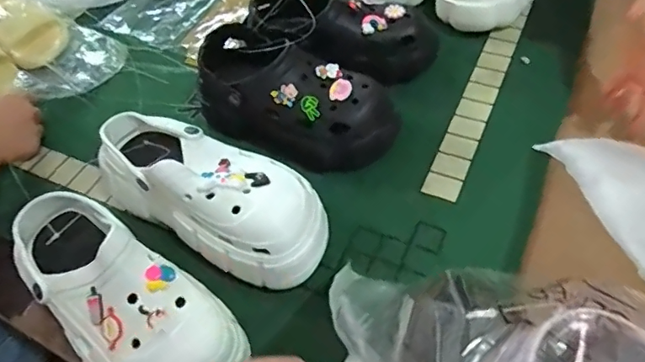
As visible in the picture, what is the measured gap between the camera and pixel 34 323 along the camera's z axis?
0.501m

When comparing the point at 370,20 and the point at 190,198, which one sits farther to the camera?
the point at 370,20

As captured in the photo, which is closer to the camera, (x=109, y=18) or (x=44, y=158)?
(x=44, y=158)

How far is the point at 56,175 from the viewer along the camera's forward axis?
24.25 inches

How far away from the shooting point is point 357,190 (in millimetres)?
569

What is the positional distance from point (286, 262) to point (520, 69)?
15.84 inches

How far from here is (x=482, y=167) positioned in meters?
0.567

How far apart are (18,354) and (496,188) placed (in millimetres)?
649

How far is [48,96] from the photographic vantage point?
68.0 centimetres

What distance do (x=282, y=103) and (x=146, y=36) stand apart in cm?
32.7

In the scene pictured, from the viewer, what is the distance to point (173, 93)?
27.41 inches

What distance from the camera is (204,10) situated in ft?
2.556

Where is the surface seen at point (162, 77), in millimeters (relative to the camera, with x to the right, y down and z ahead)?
(-221, -142, 708)

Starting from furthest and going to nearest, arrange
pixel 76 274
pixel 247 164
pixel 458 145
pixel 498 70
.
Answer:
1. pixel 498 70
2. pixel 458 145
3. pixel 247 164
4. pixel 76 274

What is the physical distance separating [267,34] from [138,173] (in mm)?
227

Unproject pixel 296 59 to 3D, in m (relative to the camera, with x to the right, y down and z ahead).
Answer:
(-0.028, -0.132, 0.560)

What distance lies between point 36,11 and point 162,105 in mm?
244

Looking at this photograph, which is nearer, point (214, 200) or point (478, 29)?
point (214, 200)

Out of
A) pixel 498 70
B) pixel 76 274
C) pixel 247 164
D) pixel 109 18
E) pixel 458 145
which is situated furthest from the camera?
pixel 109 18

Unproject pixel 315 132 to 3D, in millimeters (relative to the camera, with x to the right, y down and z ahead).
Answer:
(-8, -53, 567)

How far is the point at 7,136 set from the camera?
612 mm

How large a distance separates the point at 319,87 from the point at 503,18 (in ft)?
0.951

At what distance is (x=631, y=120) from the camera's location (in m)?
0.572
